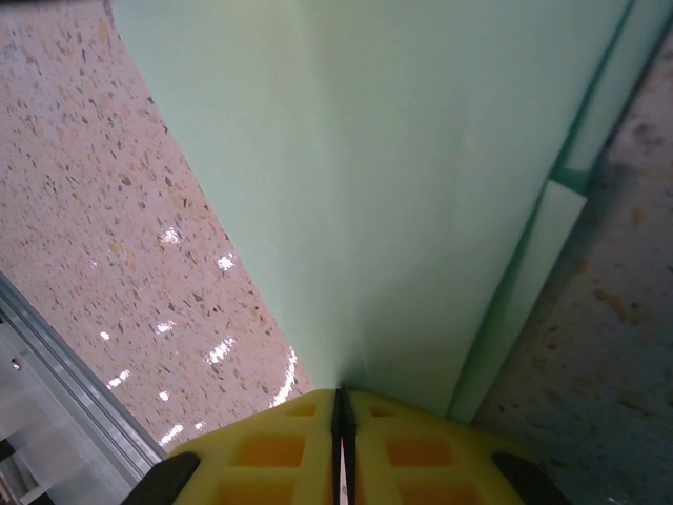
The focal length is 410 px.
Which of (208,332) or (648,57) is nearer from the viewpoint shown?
(648,57)

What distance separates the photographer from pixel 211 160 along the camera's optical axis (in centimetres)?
8.8

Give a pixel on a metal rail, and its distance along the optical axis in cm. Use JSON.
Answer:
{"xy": [82, 381], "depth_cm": 22.9}

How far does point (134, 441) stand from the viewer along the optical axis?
21.4cm

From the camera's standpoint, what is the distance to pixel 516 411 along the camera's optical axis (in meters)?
0.068

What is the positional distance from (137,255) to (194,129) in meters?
0.057

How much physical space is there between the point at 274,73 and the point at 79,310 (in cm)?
16.5

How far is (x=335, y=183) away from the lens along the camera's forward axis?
7.0 centimetres

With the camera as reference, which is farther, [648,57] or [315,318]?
[315,318]

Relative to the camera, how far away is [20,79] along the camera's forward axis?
12.7cm

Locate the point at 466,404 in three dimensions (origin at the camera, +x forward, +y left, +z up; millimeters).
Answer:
(72, -23, -26)

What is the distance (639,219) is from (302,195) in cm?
5.1

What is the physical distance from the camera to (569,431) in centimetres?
6.4

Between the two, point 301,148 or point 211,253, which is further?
point 211,253

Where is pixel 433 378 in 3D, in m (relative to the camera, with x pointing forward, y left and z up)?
(0.074, -0.017, -0.022)

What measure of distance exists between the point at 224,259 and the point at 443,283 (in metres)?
0.057

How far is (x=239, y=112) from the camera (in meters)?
0.077

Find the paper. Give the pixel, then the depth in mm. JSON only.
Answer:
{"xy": [400, 189], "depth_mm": 63}

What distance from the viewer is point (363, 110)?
62mm
